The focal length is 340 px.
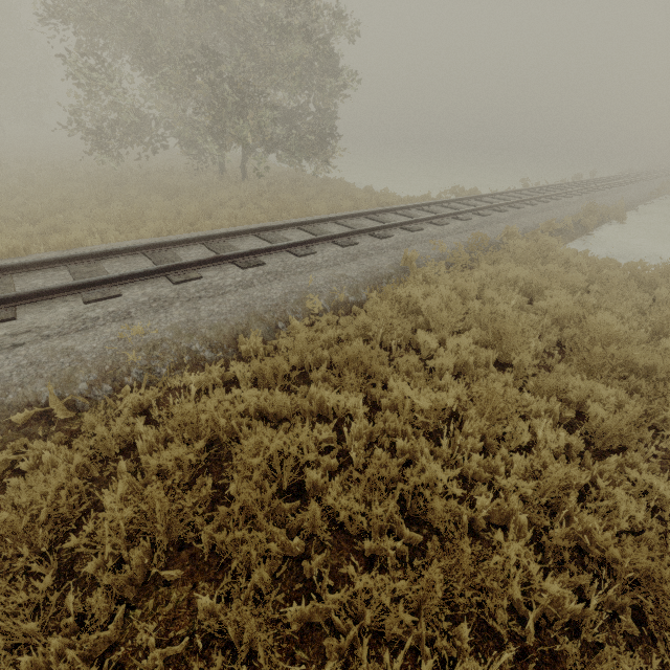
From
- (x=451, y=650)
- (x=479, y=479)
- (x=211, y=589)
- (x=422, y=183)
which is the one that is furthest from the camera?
(x=422, y=183)

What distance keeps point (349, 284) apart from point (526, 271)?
4442mm

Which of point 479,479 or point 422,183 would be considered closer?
point 479,479

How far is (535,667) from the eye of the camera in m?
2.51

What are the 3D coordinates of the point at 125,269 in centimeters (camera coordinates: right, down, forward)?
(-420, -131, 670)

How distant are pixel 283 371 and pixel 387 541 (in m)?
2.67

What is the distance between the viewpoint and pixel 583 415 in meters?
4.81

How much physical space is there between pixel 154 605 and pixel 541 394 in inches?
202

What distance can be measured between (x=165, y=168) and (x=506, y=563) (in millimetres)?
24431

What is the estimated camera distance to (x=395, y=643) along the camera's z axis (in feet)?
8.48

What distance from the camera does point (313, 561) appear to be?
2998 mm

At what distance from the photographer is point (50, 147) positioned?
91.5ft

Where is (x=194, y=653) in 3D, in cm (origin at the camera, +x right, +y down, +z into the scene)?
(-104, 236, 248)

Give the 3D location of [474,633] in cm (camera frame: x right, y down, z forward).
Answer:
(111, 237, 266)

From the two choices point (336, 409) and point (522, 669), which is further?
point (336, 409)

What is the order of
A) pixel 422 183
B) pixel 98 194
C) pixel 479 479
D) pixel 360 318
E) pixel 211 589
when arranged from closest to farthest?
pixel 211 589, pixel 479 479, pixel 360 318, pixel 98 194, pixel 422 183

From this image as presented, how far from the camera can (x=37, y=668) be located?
7.29 ft

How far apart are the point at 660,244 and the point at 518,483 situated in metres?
16.8

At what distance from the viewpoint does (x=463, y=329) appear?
6.47 meters

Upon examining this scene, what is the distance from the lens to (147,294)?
5828mm

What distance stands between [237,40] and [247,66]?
3.69ft

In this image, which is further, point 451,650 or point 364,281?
point 364,281
